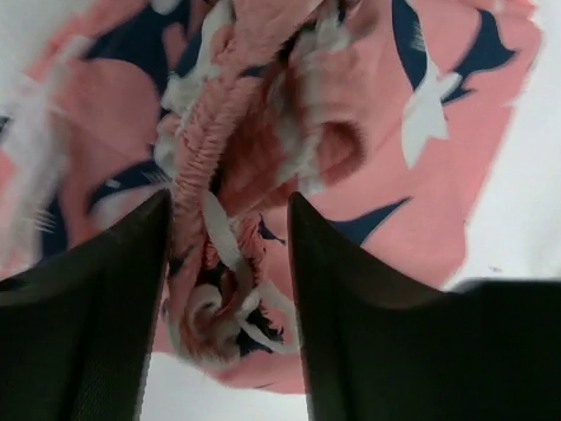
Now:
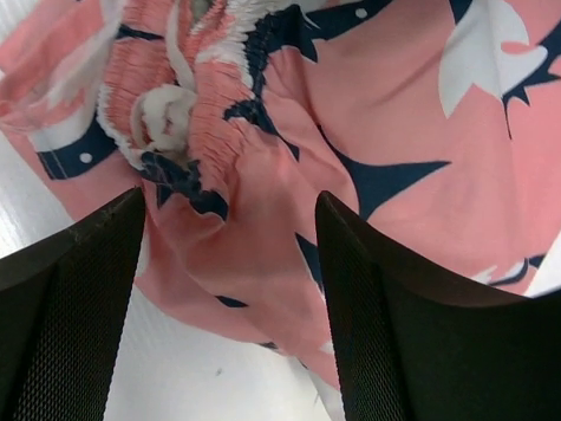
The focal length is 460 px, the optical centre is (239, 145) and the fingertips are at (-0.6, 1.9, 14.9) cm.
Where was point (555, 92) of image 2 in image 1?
[472, 102]
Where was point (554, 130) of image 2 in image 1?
[469, 130]
